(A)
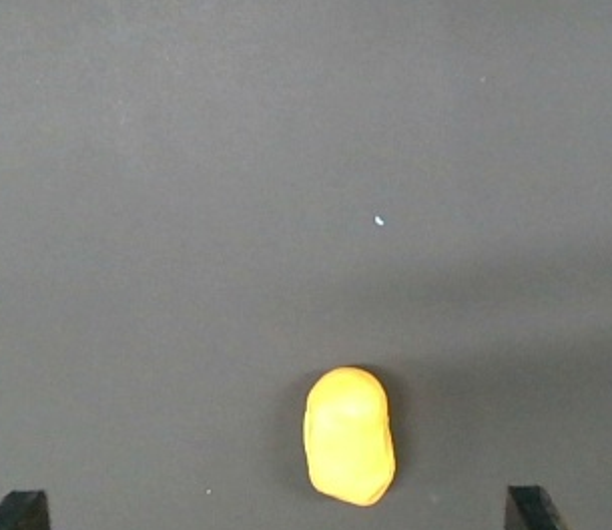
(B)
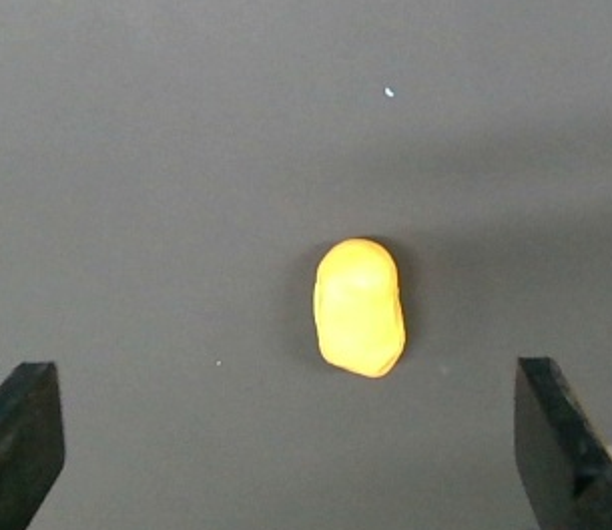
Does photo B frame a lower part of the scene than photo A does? yes
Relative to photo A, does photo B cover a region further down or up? down
